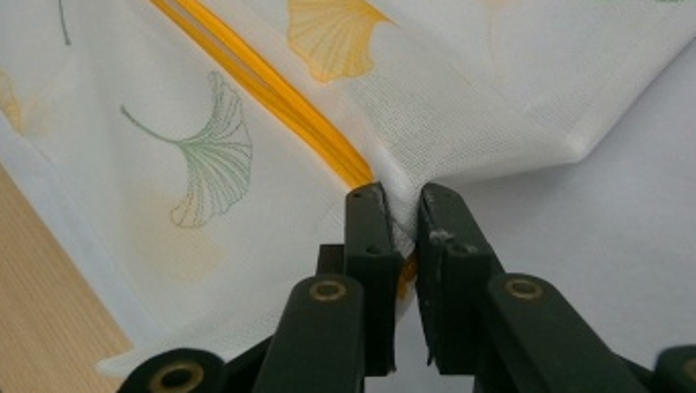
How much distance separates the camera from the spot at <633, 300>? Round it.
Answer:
roughly 0.12 m
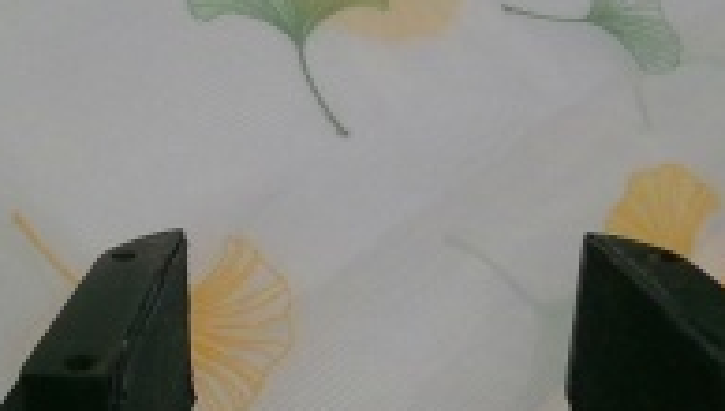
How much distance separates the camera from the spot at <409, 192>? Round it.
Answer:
roughly 0.21 m
